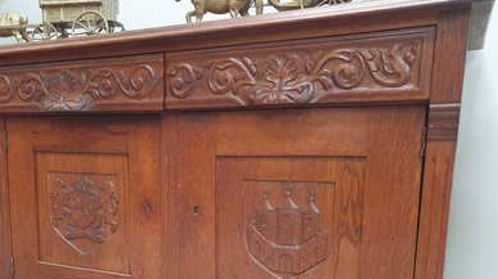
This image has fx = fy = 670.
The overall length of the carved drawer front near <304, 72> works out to 1.9 ft.
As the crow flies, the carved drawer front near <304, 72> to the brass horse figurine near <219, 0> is 1.2 ft.
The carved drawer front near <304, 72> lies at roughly 4.8 ft from the camera.
